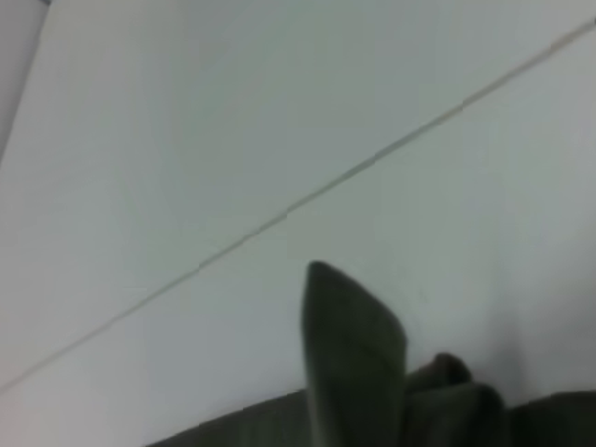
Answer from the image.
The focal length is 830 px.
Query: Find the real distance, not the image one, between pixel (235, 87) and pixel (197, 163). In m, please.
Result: about 0.057 metres
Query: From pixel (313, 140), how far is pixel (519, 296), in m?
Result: about 0.181 metres
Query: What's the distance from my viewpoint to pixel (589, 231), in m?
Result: about 0.279 metres
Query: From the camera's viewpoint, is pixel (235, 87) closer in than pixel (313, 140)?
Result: no
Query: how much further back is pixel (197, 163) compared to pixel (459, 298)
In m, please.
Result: about 0.235 metres
